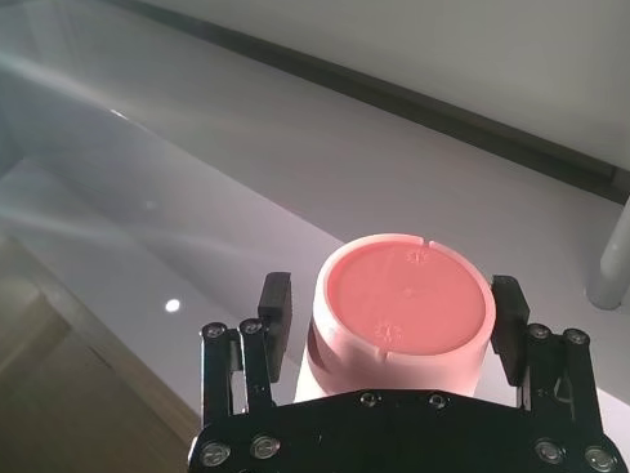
(1) Where along the depth axis is point (388, 137), counting from the camera?
Solution: Approximately 39.6 inches.
(2) Which is at less depth: point (339, 49) or point (188, 249)?
Solution: Point (339, 49).
(3) Which of point (530, 436) and point (249, 227) is the camera farther from?
Solution: Point (249, 227).
(4) what depth is point (253, 367) at
Solution: Approximately 5.7 inches.
(5) Camera distance of point (606, 65)?
Solution: Approximately 28.2 inches.
(6) How far would I have to move to get from point (249, 227) to point (188, 249) in a straight line?
Solution: Approximately 14.0 inches.
